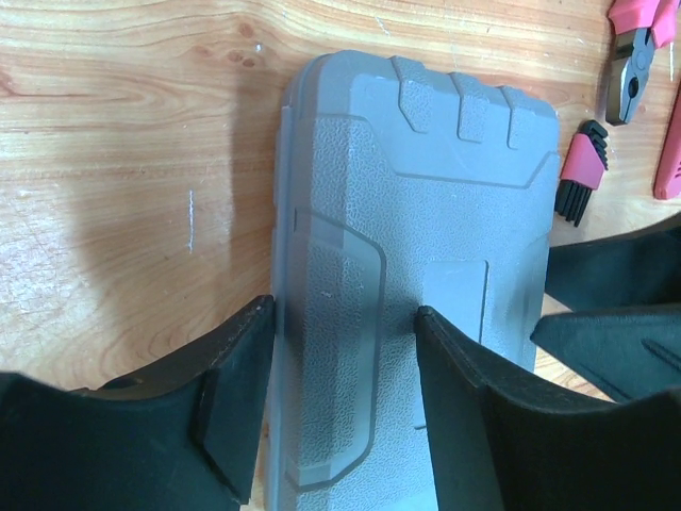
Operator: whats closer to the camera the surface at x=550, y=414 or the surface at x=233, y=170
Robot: surface at x=550, y=414
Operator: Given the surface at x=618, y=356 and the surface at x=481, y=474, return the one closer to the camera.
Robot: surface at x=481, y=474
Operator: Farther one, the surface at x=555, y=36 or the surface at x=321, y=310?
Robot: surface at x=555, y=36
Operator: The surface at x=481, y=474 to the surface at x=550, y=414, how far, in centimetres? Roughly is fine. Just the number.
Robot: 3
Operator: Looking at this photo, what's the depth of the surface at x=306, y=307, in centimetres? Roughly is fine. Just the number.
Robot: 13
